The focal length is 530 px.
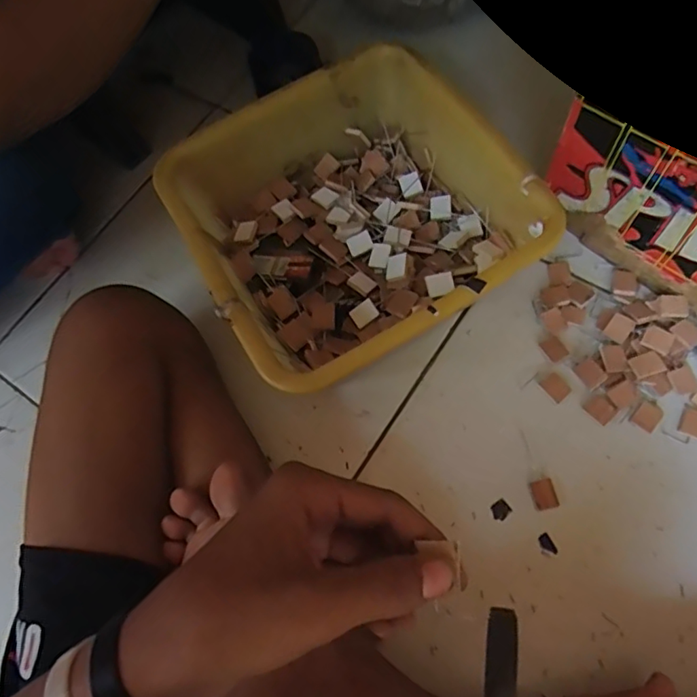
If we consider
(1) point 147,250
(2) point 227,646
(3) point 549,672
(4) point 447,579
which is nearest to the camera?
(2) point 227,646

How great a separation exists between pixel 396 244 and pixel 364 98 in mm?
157

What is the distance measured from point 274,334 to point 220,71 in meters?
0.426

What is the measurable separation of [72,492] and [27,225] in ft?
0.787

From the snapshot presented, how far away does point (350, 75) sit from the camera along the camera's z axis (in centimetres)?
50.3

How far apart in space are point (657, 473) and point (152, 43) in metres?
0.710

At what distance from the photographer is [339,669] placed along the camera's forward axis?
0.330 m

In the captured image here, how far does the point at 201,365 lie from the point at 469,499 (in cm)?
25.2

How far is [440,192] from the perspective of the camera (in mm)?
517

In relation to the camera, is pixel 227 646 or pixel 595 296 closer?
pixel 227 646

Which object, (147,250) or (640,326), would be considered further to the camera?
(147,250)

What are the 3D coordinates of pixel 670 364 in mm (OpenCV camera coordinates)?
(285, 14, 473)

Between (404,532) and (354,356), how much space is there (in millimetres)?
164

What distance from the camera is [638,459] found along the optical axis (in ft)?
1.498

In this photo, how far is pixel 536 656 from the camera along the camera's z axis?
0.411 m

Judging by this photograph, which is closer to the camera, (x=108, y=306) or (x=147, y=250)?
(x=108, y=306)

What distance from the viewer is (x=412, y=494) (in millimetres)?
463

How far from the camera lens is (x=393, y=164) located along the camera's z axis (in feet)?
1.777

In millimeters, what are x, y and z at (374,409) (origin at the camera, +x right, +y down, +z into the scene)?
(24, 56, 495)

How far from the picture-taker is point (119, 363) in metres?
0.414

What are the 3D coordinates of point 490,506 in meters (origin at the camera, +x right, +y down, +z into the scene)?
(0.120, 0.134, 0.454)

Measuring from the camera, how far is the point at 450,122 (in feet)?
1.553

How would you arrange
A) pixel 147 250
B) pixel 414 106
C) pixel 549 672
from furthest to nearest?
pixel 147 250, pixel 414 106, pixel 549 672
